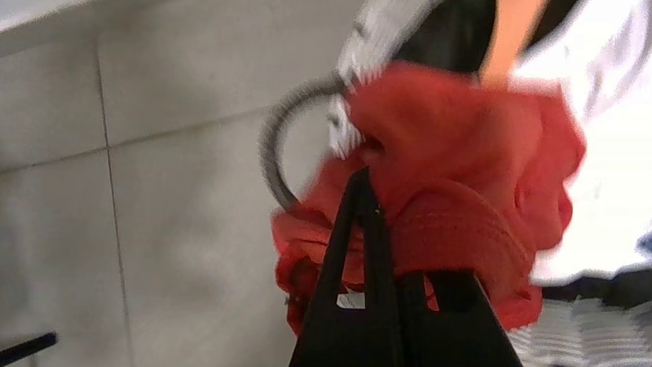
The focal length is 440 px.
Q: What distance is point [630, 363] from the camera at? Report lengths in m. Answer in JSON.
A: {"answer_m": 0.278}
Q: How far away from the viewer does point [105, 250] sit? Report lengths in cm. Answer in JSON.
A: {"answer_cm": 91.4}
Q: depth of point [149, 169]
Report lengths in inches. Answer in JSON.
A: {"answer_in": 34.7}
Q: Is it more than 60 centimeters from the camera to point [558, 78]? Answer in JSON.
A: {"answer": false}
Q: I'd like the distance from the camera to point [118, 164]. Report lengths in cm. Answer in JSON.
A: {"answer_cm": 91.1}
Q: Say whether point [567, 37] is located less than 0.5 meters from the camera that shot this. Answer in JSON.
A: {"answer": true}
